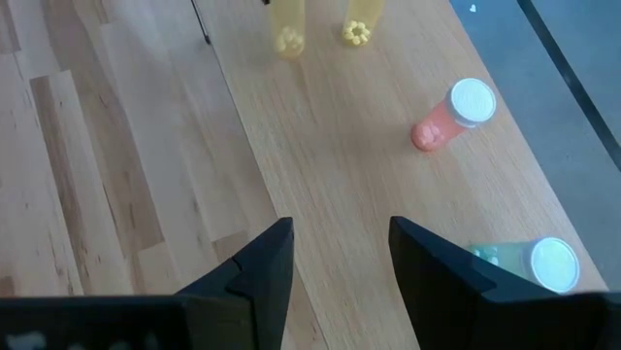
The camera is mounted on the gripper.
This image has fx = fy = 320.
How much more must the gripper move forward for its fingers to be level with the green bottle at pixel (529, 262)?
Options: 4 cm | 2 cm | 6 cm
4 cm
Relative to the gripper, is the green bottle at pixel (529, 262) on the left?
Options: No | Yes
No
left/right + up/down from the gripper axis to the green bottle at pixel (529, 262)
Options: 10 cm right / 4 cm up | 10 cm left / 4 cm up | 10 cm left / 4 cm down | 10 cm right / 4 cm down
10 cm right / 4 cm down
